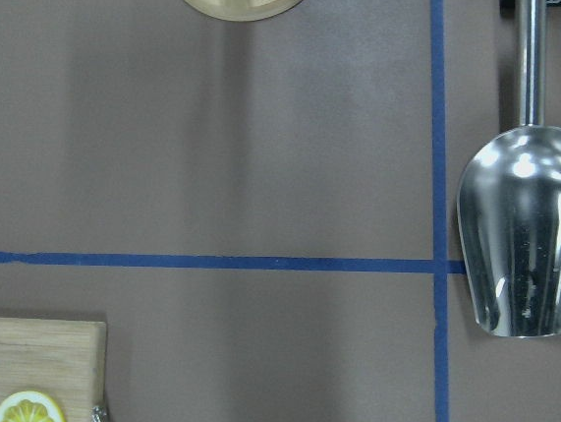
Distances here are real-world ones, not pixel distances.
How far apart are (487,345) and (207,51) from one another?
319mm

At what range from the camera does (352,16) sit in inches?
14.49

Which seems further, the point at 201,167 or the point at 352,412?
the point at 201,167

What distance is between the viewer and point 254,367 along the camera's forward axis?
1.146 feet

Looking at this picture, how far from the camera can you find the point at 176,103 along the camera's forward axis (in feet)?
1.254

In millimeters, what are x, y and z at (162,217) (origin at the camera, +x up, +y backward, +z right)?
(-6, -373, -96)

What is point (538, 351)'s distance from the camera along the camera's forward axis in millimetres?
320

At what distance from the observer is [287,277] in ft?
1.158

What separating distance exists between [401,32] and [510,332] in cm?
24.0

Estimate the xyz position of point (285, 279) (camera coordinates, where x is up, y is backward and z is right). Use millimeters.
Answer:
(-54, -353, 4)

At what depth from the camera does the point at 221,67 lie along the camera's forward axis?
380 millimetres

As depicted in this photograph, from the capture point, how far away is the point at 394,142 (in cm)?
35.2

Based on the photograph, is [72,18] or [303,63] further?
[72,18]

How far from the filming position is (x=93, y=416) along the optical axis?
1.141ft

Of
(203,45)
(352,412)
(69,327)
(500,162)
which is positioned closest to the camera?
(500,162)

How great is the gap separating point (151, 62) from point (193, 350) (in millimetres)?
241

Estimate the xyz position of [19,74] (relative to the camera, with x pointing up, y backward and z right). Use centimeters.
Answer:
(12.0, -40.8, -23.0)

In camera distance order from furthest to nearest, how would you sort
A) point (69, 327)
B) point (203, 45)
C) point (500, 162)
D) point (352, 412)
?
1. point (203, 45)
2. point (69, 327)
3. point (352, 412)
4. point (500, 162)

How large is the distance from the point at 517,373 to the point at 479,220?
0.118 metres

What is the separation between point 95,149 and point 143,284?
0.400ft

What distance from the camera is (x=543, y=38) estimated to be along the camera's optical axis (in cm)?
29.6

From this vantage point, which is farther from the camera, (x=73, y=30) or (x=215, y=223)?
(x=73, y=30)
